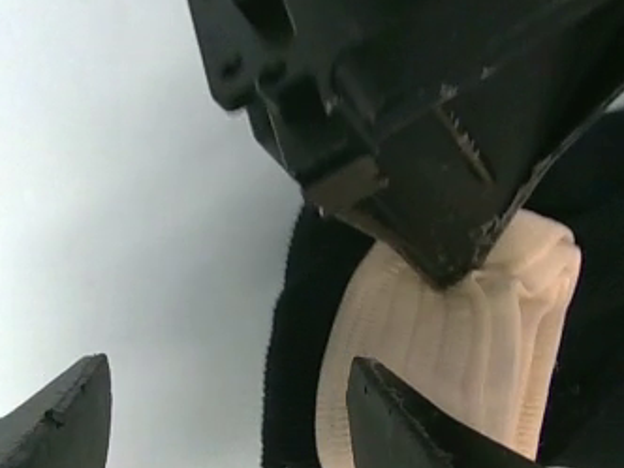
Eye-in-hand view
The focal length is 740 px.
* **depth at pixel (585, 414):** 201 mm
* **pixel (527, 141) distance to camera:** 137 mm
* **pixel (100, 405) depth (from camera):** 133 mm
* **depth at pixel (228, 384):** 199 mm
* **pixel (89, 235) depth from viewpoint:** 189 mm
